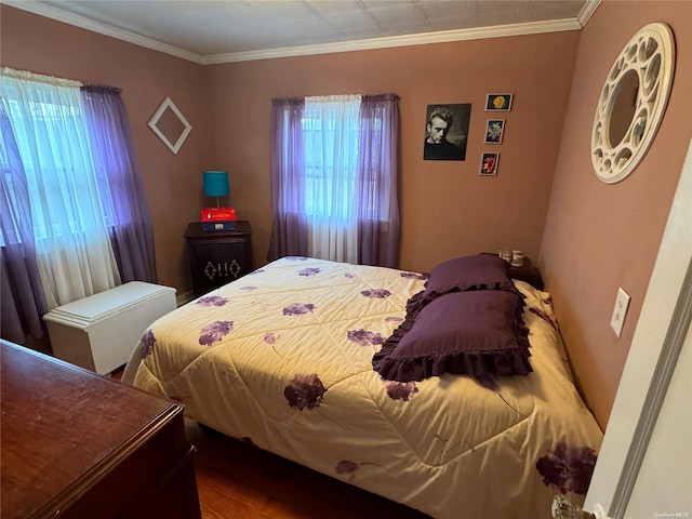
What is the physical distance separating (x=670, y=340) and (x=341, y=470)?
128 centimetres

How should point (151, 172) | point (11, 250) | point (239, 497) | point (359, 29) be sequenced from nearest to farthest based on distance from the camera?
1. point (239, 497)
2. point (11, 250)
3. point (359, 29)
4. point (151, 172)

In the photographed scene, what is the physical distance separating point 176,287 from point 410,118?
9.04 feet

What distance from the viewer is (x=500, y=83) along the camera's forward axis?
2.59m

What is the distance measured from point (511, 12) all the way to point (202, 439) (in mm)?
3226

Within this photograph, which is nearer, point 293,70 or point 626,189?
point 626,189

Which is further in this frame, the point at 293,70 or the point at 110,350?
the point at 293,70

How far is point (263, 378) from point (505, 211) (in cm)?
232

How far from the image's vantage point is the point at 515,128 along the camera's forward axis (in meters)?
2.64

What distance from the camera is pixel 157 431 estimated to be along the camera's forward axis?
71cm

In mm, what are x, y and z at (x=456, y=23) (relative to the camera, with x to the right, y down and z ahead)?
(788, -1679, 2441)

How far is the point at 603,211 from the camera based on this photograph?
144cm

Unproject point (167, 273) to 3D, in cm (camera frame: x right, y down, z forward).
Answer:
(-174, 13, 335)

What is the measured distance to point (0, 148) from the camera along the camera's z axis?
201 cm

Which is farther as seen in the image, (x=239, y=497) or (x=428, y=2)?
(x=428, y=2)

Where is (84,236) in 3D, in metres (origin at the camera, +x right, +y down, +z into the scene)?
(-1.93, -0.17, 2.54)

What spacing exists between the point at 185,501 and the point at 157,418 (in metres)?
0.26

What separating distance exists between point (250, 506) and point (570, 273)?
1927mm

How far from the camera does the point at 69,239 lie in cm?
245

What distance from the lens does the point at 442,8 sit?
220cm

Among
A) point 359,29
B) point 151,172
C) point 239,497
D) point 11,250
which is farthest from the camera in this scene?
point 151,172

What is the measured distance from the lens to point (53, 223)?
236 centimetres

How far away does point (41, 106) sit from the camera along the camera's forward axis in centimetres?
221
